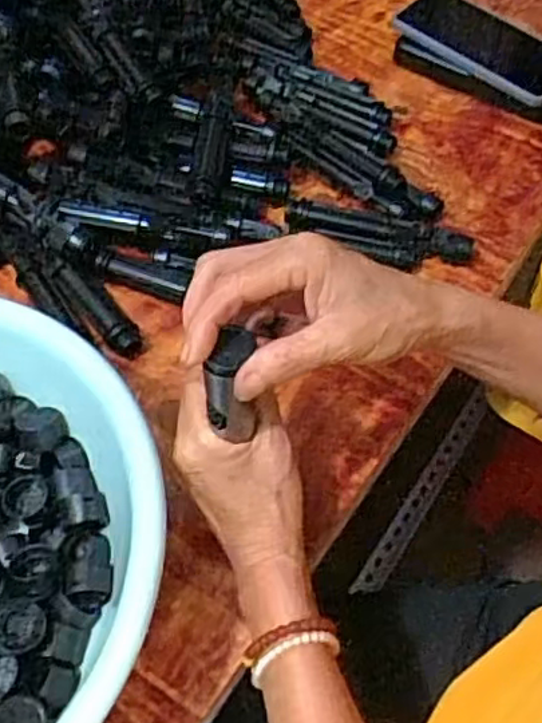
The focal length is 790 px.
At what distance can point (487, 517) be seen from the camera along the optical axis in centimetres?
106.9

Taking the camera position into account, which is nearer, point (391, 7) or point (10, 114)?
point (10, 114)

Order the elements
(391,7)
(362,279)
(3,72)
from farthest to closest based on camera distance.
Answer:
(391,7) → (3,72) → (362,279)

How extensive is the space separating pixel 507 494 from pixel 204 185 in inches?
26.67

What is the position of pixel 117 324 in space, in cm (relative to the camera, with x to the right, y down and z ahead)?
(-10.4, -2.5, 53.8)

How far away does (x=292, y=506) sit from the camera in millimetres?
427

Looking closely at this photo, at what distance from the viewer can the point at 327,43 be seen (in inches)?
28.64

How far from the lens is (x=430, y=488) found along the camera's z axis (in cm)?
108.8

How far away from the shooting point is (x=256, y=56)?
0.685m

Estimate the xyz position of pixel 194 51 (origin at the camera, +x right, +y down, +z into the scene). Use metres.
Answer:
(-0.064, -0.262, 0.660)

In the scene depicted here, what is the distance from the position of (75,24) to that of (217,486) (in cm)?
41.9

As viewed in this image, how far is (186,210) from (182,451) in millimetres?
241

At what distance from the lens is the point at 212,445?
0.419m

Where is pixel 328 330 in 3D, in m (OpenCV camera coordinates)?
(0.027, -0.015, 0.368)

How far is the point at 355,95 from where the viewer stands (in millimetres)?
671

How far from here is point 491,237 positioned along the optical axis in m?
0.614

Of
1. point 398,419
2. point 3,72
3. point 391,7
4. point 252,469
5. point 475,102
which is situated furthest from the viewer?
point 391,7

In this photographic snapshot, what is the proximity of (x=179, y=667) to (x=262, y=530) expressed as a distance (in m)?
0.094

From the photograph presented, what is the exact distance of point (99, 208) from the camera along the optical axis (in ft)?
1.888

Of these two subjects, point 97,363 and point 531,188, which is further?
point 531,188

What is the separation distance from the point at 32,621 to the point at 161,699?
0.081 metres

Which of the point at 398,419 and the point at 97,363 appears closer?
the point at 97,363

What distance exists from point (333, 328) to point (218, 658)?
206 millimetres
